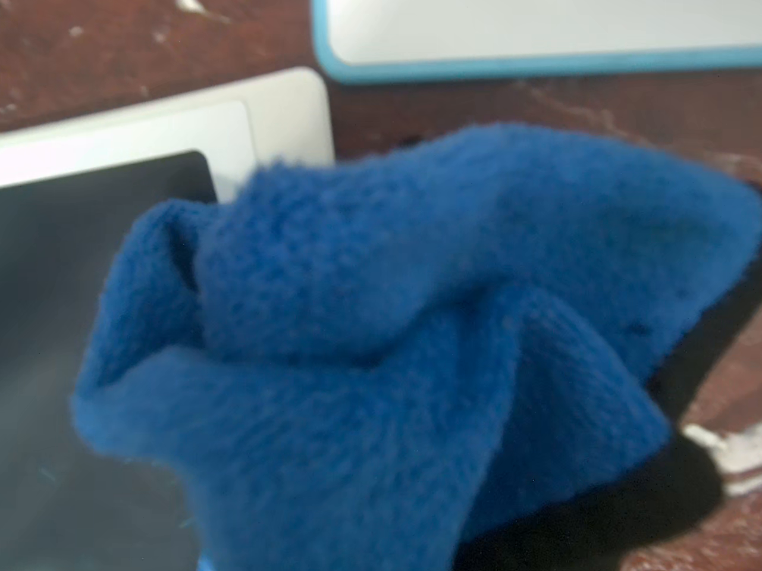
- offset from gripper axis to the blue-edged tablet at 573,31 (cm): right 3.6, then up 9.4
- depth at the blue-edged tablet at 573,31 (cm): 6.2
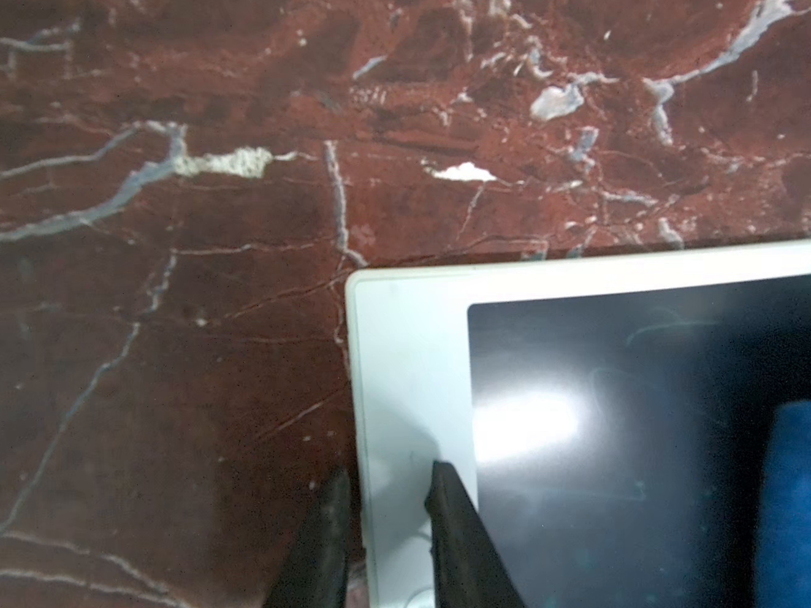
- offset from gripper axis to the drawing tablet at 412,353 (cm): right 0.6, then up 2.5
- depth at the drawing tablet at 412,353 (cm): 9.5
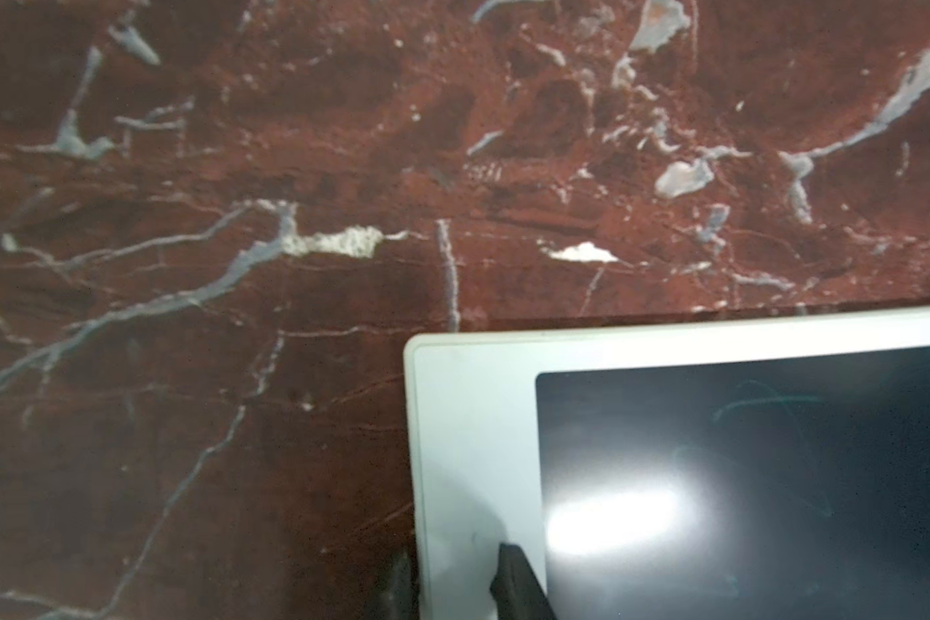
- offset from gripper axis to the white bezel at 477,467 (cm): right 0.5, then up 1.8
- depth at the white bezel at 477,467 (cm): 9.5
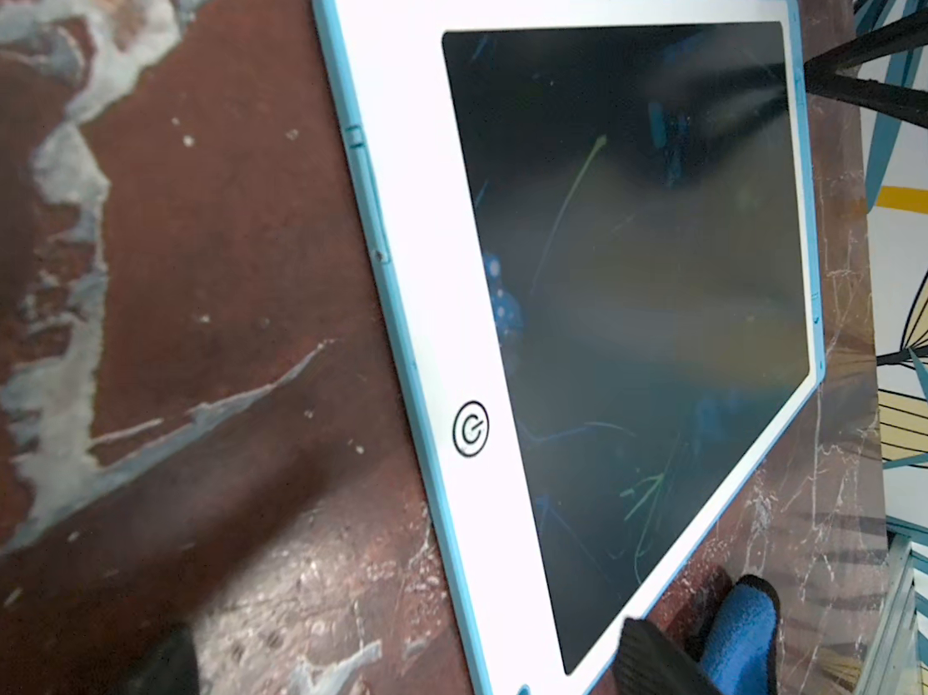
- offset from gripper axis to the power symbol at 471,427 (cm): right 1.5, then up 0.6
- depth at the power symbol at 471,427 (cm): 13.7
